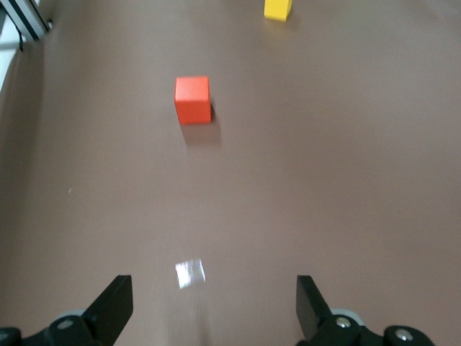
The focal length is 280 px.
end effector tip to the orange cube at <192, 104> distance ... 0.29 m
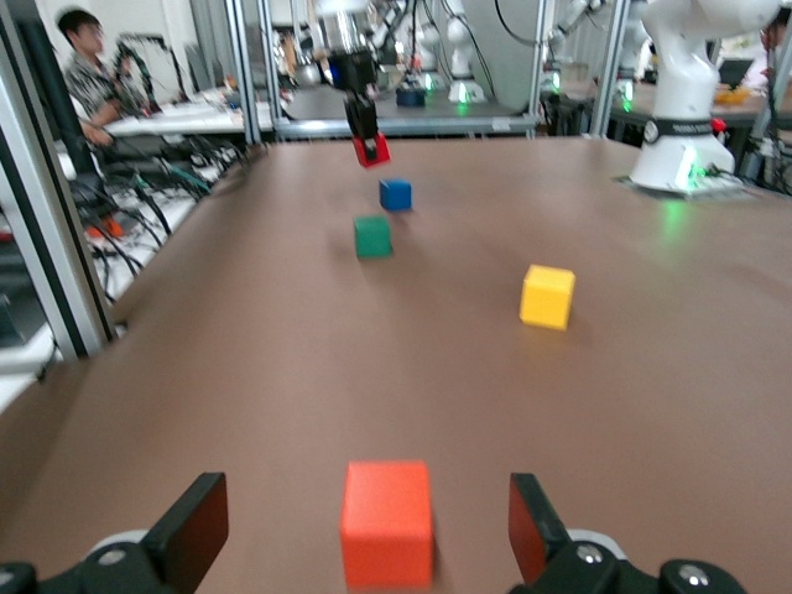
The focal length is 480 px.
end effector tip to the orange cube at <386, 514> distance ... 0.11 m
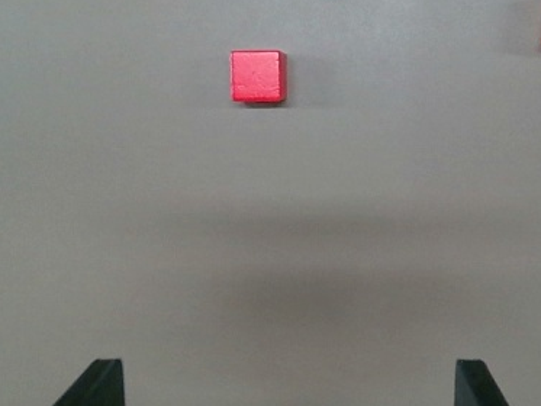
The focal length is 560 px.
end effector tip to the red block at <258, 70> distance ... 0.41 m
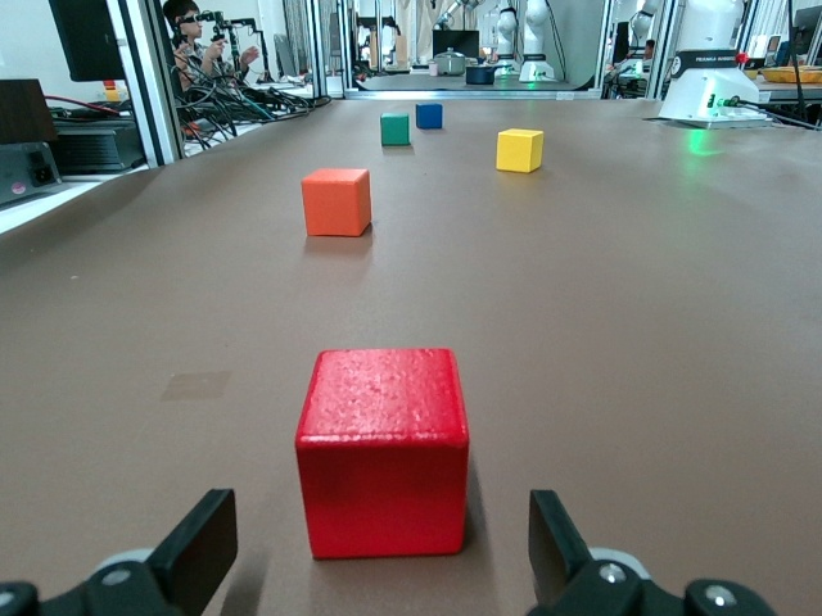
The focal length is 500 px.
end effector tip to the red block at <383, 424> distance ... 0.04 m
